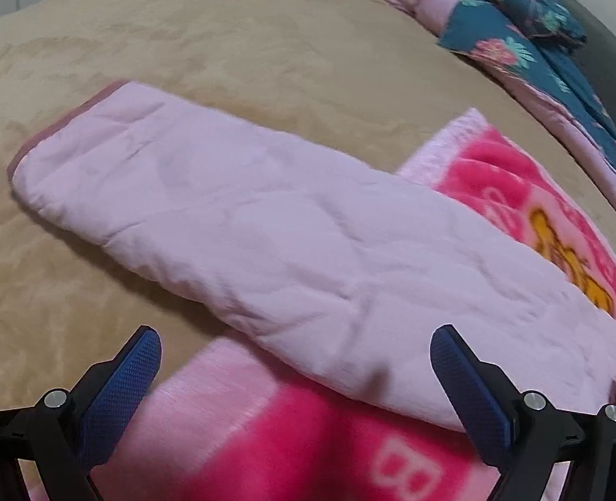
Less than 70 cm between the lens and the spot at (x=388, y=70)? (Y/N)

Y.

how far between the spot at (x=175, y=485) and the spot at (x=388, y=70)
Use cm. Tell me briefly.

Best guess: 58.3 cm.

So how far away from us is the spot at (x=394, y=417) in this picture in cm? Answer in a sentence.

I'd estimate 15.4 cm.

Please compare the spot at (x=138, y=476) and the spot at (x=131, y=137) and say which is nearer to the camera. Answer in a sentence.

The spot at (x=138, y=476) is in front.

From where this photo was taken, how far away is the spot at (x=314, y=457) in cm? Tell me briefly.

About 13.3 cm.

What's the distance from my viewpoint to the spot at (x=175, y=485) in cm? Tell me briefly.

Around 10.6 cm.

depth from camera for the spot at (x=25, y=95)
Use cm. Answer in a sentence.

I'd estimate 20.4 cm.

